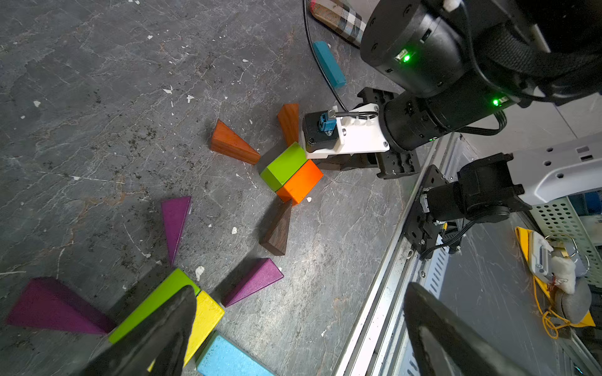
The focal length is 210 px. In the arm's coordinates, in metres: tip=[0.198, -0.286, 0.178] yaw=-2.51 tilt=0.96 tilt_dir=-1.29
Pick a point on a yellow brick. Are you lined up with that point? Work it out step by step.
Yellow brick: at (210, 312)
Spot straight below the gripper: (239, 287)
Offset right in the picture ≈ -0.024 m
Offset up in the picture ≈ -0.018 m
Picture right, in the arm's axes = (cos(yaw), sin(yaw)) = (cos(-2.51), sin(-2.51)) = (-0.807, -0.590)
Picture up, in the arm's axes = (-sin(yaw), cos(yaw)) = (0.590, -0.807)
Move = offset right × picture right + offset up × picture up = -0.024 × (-0.807, -0.590) + (-0.018) × (0.590, -0.807) = (0.009, 0.029) m
Goal = tip + move = (0.198, -0.286) + (0.009, 0.029) = (0.207, -0.257) m
Distance to move = √(0.009² + 0.029²) = 0.030 m
Lined up (within 0.02 m)? 0.030 ≥ 0.02, so no
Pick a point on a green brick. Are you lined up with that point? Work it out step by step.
Green brick: at (281, 170)
Spot straight below the gripper: (239, 287)
Offset right in the picture ≈ 0.037 m
Offset up in the picture ≈ 0.124 m
Picture right, in the arm's axes = (cos(yaw), sin(yaw)) = (cos(-2.51), sin(-2.51)) = (-0.807, -0.590)
Picture up, in the arm's axes = (-sin(yaw), cos(yaw)) = (0.590, -0.807)
Move = offset right × picture right + offset up × picture up = 0.037 × (-0.807, -0.590) + 0.124 × (0.590, -0.807) = (0.043, -0.122) m
Goal = tip + move = (0.198, -0.286) + (0.043, -0.122) = (0.241, -0.408) m
Distance to move = √(0.043² + (-0.122)²) = 0.129 m
Lined up (within 0.02 m)? 0.129 ≥ 0.02, so no
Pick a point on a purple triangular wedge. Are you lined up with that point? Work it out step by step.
Purple triangular wedge: at (264, 274)
Spot straight below the gripper: (239, 287)
Offset right in the picture ≈ 0.024 m
Offset up in the picture ≈ 0.011 m
Picture right, in the arm's axes = (cos(yaw), sin(yaw)) = (cos(-2.51), sin(-2.51)) = (-0.807, -0.590)
Picture up, in the arm's axes = (-sin(yaw), cos(yaw)) = (0.590, -0.807)
Move = offset right × picture right + offset up × picture up = 0.024 × (-0.807, -0.590) + 0.011 × (0.590, -0.807) = (-0.013, -0.023) m
Goal = tip + move = (0.198, -0.286) + (-0.013, -0.023) = (0.185, -0.309) m
Distance to move = √((-0.013)² + (-0.023)²) = 0.026 m
Lined up (within 0.02 m)? 0.026 ≥ 0.02, so no
